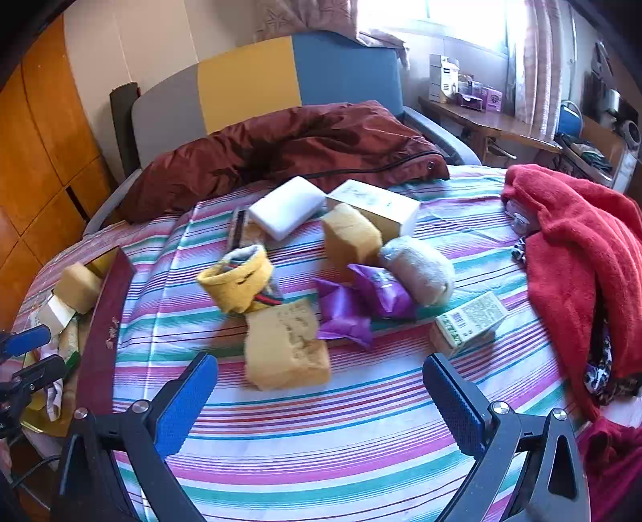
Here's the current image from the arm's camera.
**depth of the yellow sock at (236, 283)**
Roughly 19.2 cm.

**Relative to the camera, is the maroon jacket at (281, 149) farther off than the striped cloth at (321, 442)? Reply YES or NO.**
YES

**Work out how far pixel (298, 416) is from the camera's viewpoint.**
Pixel (298, 416) sits about 17.0 cm away.

